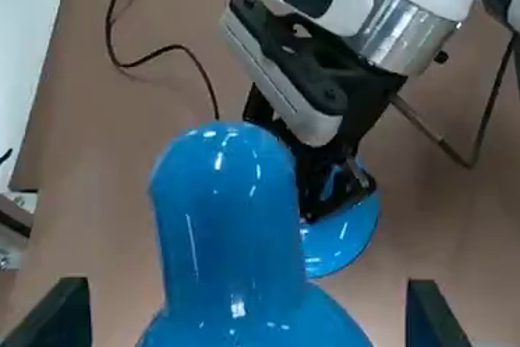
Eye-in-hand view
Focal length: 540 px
Give the distance from the end effector fingertips to the lampshade at (251,328). In meters, please.
Answer: 0.014 m
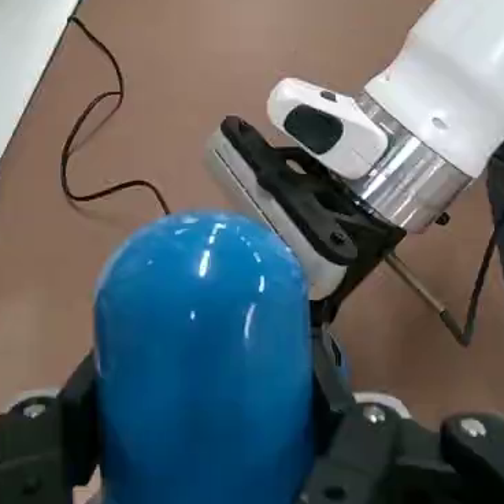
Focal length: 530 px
Give the distance from the end effector fingertips to the lampshade at (202,344).
a. 0.184 m
b. 0.088 m
c. 0.020 m
d. 0.042 m
Answer: d
